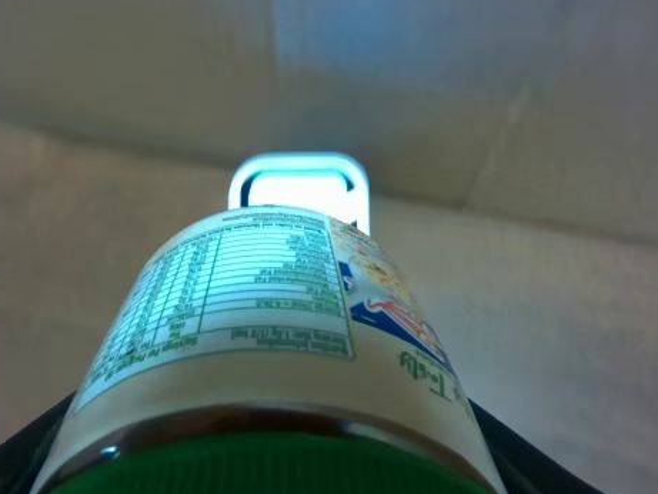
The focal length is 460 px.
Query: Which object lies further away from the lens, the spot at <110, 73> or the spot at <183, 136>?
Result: The spot at <183, 136>, I'd say.
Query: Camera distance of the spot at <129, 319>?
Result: 8 cm or so.
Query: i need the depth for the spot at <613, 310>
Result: About 35 cm from the camera.
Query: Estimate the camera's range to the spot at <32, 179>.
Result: Its depth is about 40 cm.
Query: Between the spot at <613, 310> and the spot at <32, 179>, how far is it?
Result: Around 48 cm, point to point.
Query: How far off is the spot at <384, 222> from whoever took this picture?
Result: The spot at <384, 222> sits about 38 cm away.
